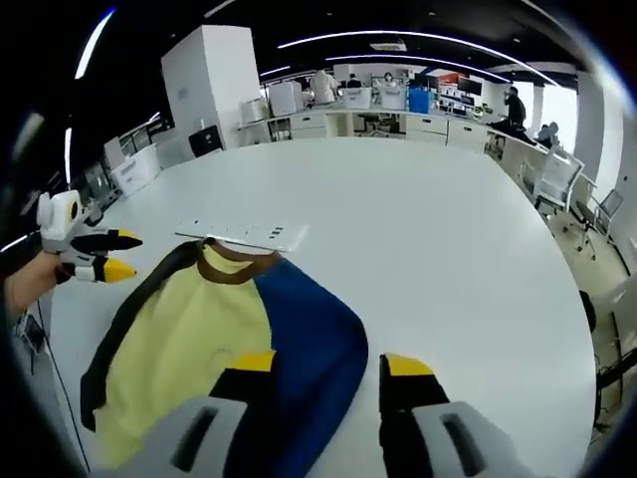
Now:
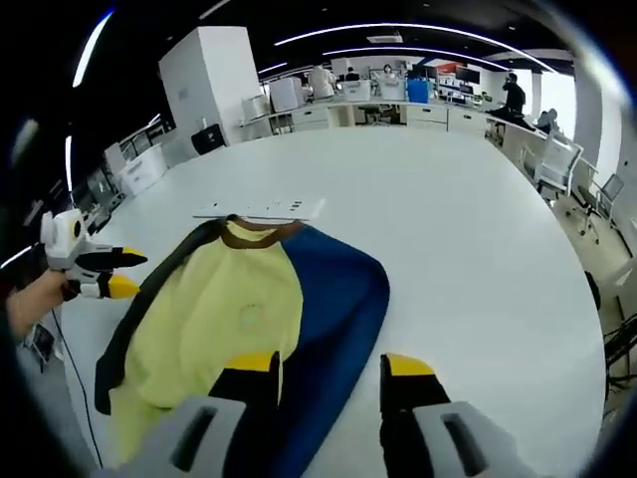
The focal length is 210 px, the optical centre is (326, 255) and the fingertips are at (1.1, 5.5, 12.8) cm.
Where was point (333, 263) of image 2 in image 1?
[309, 311]
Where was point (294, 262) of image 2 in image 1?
[266, 305]
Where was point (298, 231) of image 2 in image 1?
[274, 266]
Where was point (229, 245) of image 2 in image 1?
[203, 275]
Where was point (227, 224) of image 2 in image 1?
[204, 249]
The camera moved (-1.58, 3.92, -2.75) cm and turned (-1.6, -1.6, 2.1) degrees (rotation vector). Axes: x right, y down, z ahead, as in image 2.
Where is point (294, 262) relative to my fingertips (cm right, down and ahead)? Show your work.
Match in image 1: (266, 305)
Lens distortion: too large to triangulate
Depth: about 22.9 cm
Right of the camera = (x - centre x) * depth / focal length = (294 - 326) * 22.9 / 210 = -3.5 cm
Down from the camera = (y - centre y) * depth / focal length = (262 - 255) * 22.9 / 210 = 0.8 cm
Offset = (right, down, depth) - fingertips = (-3.5, 0.8, 22.9) - (1.1, 5.5, 12.8) = (-4.6, -4.7, 10.1) cm
Would closing now pinch that exact spot? no
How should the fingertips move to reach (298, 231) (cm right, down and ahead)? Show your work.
Match in image 1: (274, 266)
Lens distortion: small
With the camera's turn undone = (274, 266) rotated by (1.6, 1.6, -2.1) degrees = (281, 262)
Shift in y = 262 - 231 = 31 px
Pixels from centre = 262 - 255 = 7 px
Depth = (focal length * move down - pixels from centre * move ahead) / shift = (210 * 3.92 - 7 * (-2.75)) / 31 = (823.2 - (-19.25)) / 31 = 842.45 / 31 = 27.2 cm
Right of the camera: about -3.8 cm
Down from the camera: about -3.1 cm
Offset = (right, down, depth) - fingertips = (-3.8, -3.1, 27.2) - (1.1, 5.5, 12.8) = (-4.9, -8.6, 14.4) cm
Would closing now pinch that exact spot? no
